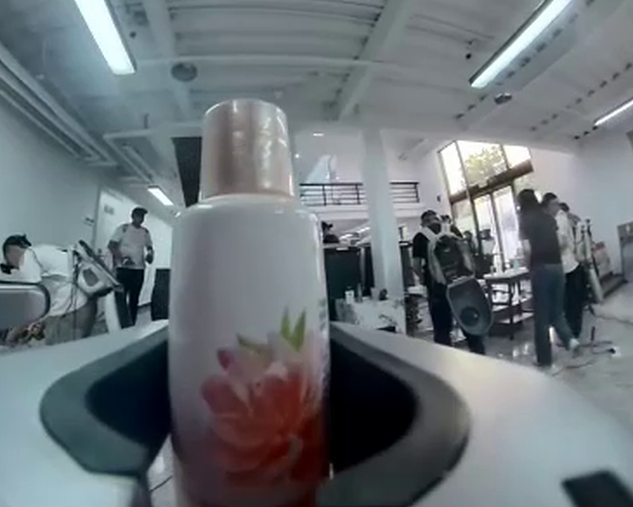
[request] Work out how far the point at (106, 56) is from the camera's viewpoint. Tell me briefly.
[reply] 1.05 m.
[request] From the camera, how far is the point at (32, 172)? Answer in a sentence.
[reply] The depth is 1.63 m.
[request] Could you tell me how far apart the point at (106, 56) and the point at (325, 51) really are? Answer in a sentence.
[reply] I get 1.81 m.
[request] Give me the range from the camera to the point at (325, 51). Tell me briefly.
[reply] Estimated at 1.92 m.
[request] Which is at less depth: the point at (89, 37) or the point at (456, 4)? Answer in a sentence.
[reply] The point at (89, 37) is nearer the lens.
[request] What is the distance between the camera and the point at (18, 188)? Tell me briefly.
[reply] About 1.48 m.
